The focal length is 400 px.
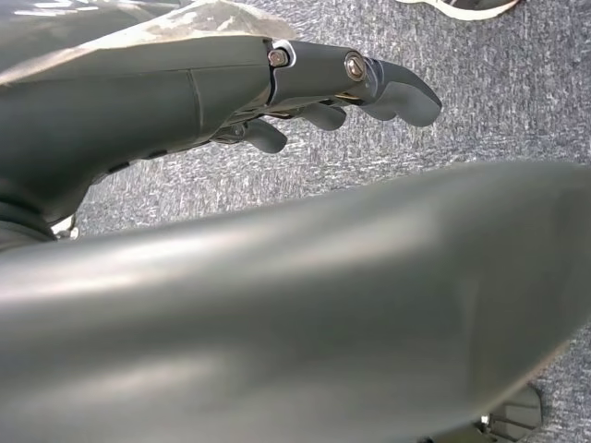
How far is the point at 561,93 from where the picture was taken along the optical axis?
1.636ft

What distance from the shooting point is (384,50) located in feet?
2.13

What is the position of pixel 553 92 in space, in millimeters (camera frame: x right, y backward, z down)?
(346, -504, -173)

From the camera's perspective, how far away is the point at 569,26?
0.51 m

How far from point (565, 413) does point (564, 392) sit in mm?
24

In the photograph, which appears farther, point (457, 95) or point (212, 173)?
point (212, 173)

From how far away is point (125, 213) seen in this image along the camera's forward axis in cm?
93.1

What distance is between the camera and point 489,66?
1.819 feet

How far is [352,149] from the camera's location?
654mm

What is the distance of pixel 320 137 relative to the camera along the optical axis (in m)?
0.69

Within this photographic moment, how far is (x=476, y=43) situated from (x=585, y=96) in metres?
0.17

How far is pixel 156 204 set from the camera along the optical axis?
88.1 cm

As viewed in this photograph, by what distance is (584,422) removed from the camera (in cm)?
44.1

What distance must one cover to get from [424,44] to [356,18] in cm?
14.2

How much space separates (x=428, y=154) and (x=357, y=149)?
11.8cm

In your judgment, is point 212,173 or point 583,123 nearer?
point 583,123

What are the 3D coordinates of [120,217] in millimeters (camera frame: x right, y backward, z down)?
(-396, -939, -9)

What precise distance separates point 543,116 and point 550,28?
0.13m

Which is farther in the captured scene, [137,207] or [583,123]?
[137,207]

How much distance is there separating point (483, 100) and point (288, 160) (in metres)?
0.33

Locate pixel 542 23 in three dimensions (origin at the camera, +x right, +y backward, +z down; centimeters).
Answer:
(34.3, -52.4, -27.6)
